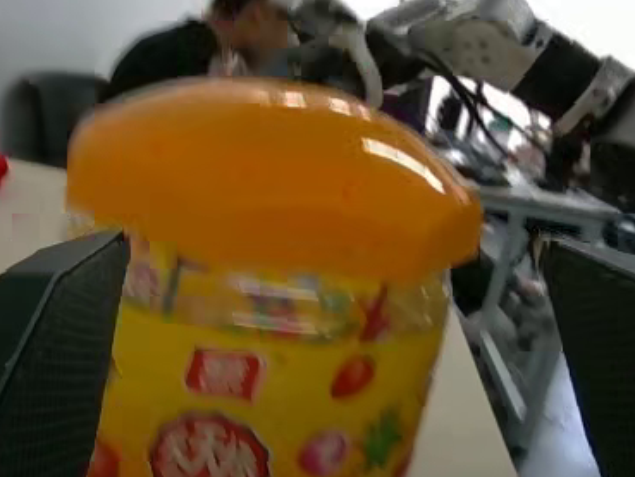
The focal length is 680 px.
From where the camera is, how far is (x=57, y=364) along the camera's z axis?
7.2 centimetres

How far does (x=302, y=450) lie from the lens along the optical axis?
0.175 m

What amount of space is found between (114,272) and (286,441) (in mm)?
91

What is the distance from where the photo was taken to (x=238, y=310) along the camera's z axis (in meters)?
0.164

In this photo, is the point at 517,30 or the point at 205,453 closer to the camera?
the point at 205,453

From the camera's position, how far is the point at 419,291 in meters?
0.182

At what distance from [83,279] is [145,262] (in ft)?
0.284

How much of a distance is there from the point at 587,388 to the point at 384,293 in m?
0.088

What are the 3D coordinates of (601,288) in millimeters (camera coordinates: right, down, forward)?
(35, 6, 87)

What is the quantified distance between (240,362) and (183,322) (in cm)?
1.7

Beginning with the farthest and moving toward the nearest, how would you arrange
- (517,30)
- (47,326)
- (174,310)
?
(517,30)
(174,310)
(47,326)

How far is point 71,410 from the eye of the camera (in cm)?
7.7

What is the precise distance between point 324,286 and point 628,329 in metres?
0.097

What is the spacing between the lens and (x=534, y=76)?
43.4 centimetres

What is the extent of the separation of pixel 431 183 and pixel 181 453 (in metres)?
0.096

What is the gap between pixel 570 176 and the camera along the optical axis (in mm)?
465

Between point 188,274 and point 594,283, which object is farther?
point 188,274

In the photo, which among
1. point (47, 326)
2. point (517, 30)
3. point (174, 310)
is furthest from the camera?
point (517, 30)

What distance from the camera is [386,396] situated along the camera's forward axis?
0.601 feet

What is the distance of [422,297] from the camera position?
0.183 m

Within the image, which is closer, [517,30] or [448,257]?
[448,257]

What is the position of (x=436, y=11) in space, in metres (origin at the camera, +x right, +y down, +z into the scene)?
(0.079, -0.152, 0.452)

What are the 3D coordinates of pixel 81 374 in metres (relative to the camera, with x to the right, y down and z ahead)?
(-0.028, 0.016, 0.081)
